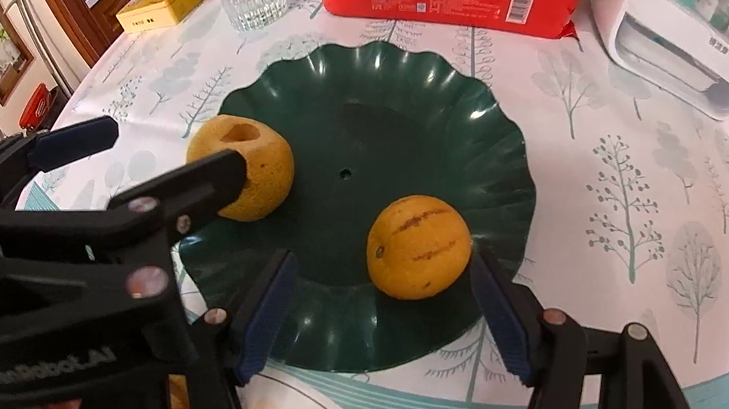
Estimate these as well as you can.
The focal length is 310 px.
in terms of distance from the camera, is the dark green scalloped plate at x=378, y=124 farther or closer than the small orange fruit at x=418, y=245? Farther
Is the small orange fruit at x=418, y=245 too wide for fingers limited to a 0.095 m opening? Nope
The small orange fruit at x=418, y=245 doesn't move. Which way, right or left, does the orange-yellow striped melon at x=268, y=154 need to travel in the image to reach it? Right
